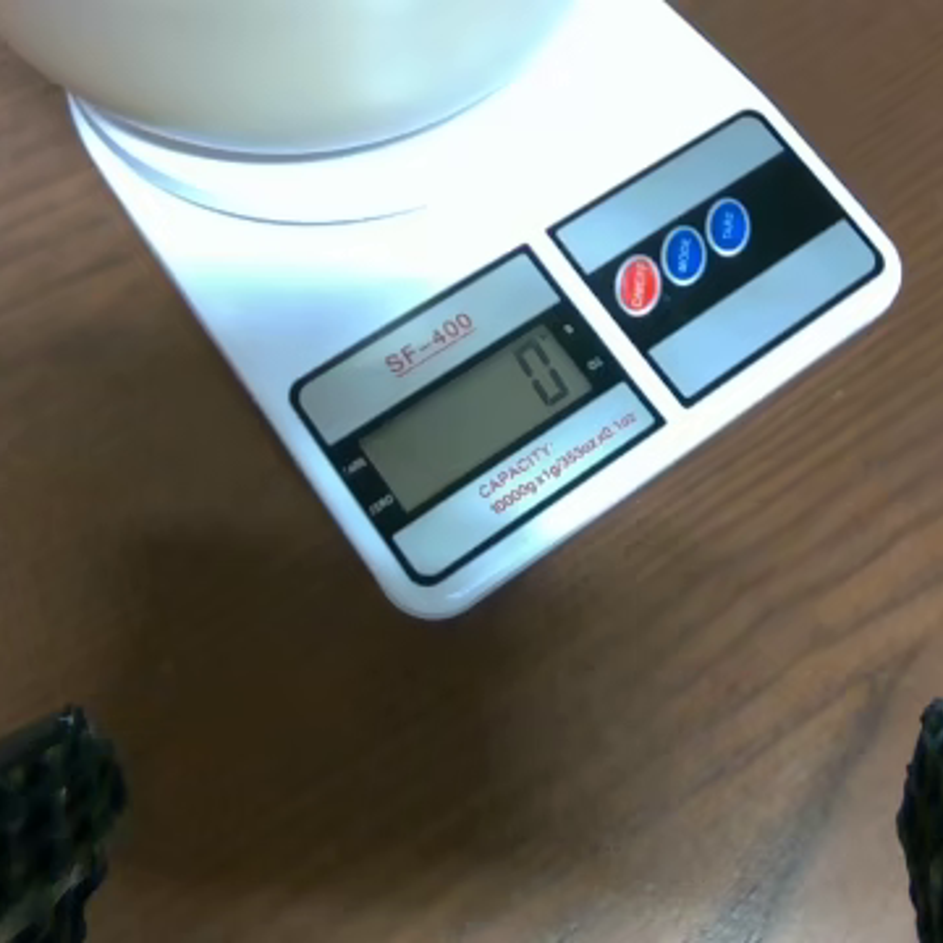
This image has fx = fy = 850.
| the scale at (488, 394) distance to camera | 194 millimeters |
| the bowl at (289, 77) camera range | 151 millimeters |
| L/R of the bowl at (289, 77) w.r.t. gripper | left |
| lateral and vertical end effector move to the scale at (488, 394) | 6 millimeters to the left, 3 millimeters up |
| wrist image vertical delta from the gripper axis to the bowl at (289, 77) | 69 millimeters up |
